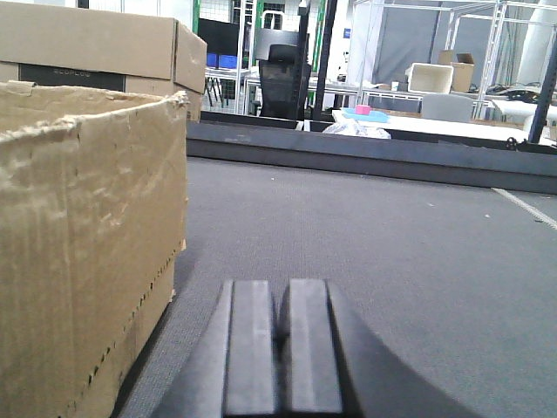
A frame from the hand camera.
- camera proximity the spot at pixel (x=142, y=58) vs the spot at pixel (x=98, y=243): The spot at pixel (x=98, y=243)
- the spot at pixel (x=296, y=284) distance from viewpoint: 10.4 cm
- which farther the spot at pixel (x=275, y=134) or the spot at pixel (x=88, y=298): The spot at pixel (x=275, y=134)
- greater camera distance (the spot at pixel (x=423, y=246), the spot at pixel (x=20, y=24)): The spot at pixel (x=20, y=24)
